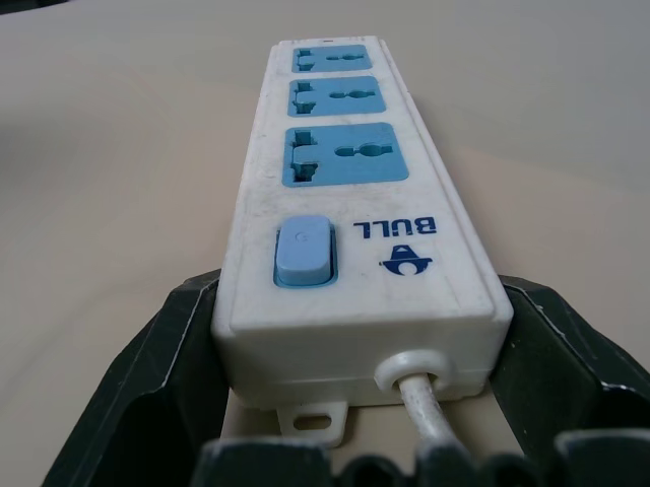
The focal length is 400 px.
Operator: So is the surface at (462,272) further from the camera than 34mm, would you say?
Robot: yes
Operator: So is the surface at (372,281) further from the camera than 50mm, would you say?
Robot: yes
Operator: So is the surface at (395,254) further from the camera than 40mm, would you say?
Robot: yes
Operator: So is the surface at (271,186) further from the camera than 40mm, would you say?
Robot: yes
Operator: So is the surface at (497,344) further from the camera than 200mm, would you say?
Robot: no
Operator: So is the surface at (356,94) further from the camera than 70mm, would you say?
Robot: yes
